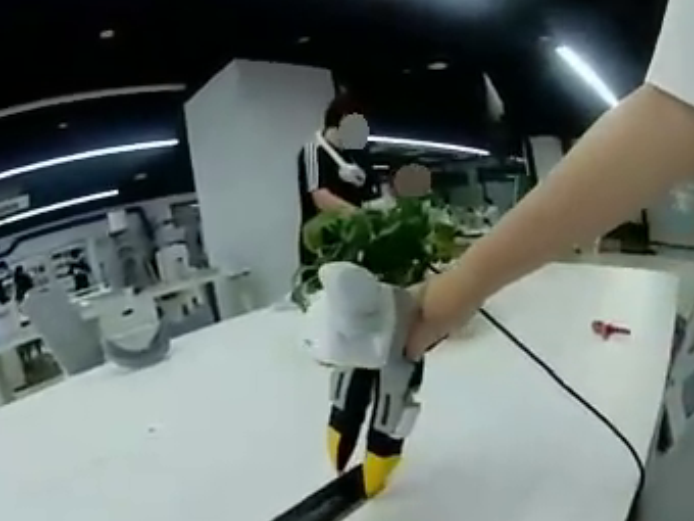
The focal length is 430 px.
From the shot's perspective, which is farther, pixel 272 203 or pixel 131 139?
pixel 131 139

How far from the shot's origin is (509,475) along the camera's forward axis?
0.357 metres

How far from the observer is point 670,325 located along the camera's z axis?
0.708 metres

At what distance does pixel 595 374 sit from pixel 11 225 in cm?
563.0

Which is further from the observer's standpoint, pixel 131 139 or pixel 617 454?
pixel 131 139

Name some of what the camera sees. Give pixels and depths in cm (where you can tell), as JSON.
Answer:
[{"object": "dark cable", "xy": [578, 397]}, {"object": "green potted plant", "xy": [374, 242], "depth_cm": 83.6}, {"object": "black remote control", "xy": [303, 519], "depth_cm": 31.8}]

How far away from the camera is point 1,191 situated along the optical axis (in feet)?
12.952

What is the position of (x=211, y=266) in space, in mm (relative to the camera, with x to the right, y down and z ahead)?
(-1228, 23, 3820)

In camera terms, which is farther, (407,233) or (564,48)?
(564,48)

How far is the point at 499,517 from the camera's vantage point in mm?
298

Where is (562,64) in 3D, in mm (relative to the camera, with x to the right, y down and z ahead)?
(1915, -1923, 3322)

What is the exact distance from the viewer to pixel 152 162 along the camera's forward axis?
15.935 ft

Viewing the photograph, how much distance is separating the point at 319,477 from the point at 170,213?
508.0cm

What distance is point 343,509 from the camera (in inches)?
13.28

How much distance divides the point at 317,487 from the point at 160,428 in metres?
0.315

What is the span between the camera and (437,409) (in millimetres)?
521

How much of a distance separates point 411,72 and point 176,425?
12.778 ft

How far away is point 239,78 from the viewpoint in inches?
122.33
